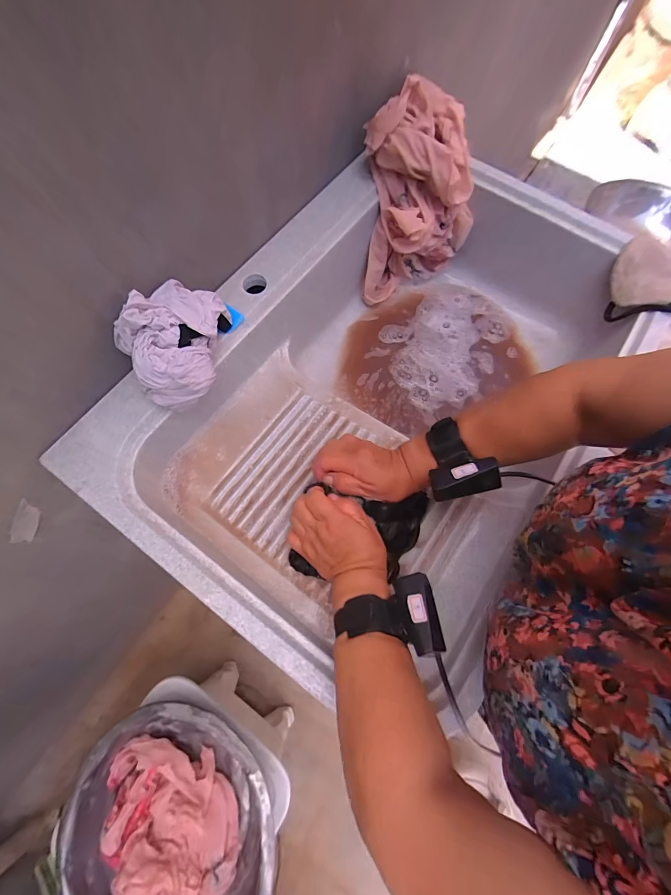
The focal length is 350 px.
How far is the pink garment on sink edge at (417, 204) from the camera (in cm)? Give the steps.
Endpoints: (419, 75), (416, 279)
True span ≈ 36.1 cm
Span in pixels = √((419 - 416)² + (279 - 75)²) = 204 px
Depth = focal length · true span / span in pixels = 350 · 36.1 / 204 = 61.9 cm
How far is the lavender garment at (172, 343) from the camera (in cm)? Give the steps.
Endpoints: (172, 279), (172, 408)
True span ≈ 15.6 cm
Span in pixels = 408 - 279 = 129 px
Depth = focal length · true span / span in pixels = 350 · 15.6 / 129 = 42.3 cm
